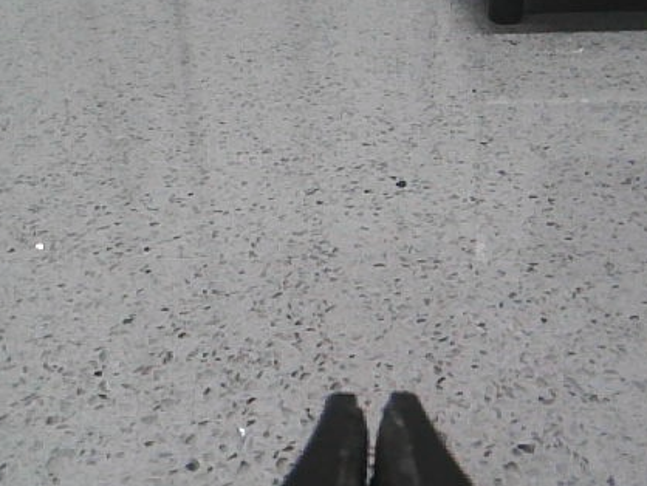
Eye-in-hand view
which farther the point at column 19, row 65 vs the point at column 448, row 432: point at column 19, row 65
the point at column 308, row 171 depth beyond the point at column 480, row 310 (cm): 6.6
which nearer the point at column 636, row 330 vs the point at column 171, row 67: point at column 636, row 330
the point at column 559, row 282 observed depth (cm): 21.2
